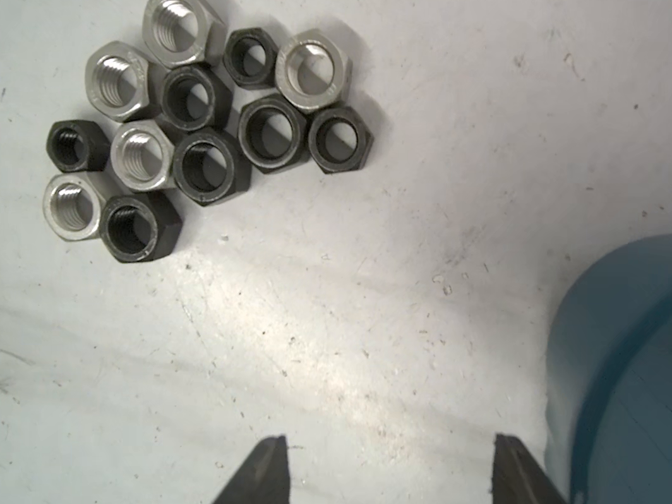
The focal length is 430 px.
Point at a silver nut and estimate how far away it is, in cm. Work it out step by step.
Location: (117, 67)
Opposite edges: (85, 83), (149, 80)
Size in pixels = √((149 − 85)² + (83 − 80)²) = 64 px
Actual size ≈ 2.3 cm
Depth = focal length × actual size / size in pixels = 430 × 2.3 / 64 = 15.5 cm
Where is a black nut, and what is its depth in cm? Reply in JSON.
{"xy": [142, 222], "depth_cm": 16.2}
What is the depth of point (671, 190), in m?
0.146
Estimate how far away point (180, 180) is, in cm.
14.8
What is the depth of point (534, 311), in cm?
15.4
